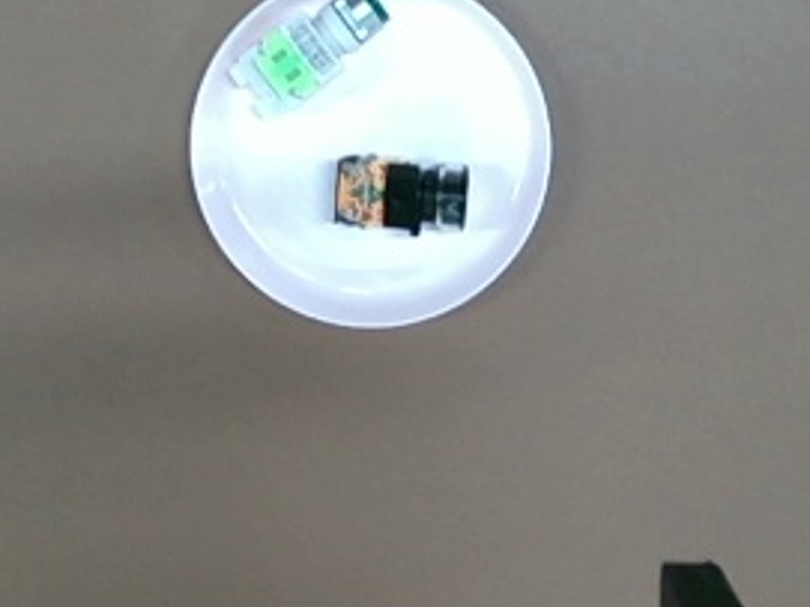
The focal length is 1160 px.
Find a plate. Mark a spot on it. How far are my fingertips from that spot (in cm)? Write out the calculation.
Where the fingertips would meet: at (318, 587), depth ~ 16.4 cm
Plate: at (443, 88), depth ~ 60.4 cm
Forward = object depth - fingertip depth = 60.4 - 16.4 = 44.0 cm
Right of the fingertips ~ 3.6 cm
Down from the fingertips ~ -10.0 cm
Total distance = sqrt(forward**2 + right**2 + down**2) = sqrt(44.0**2 + 3.6**2 + (-10.0)**2) = 45.3 cm
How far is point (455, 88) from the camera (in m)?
0.604
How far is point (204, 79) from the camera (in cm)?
59.0
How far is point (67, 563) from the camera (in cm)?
63.8
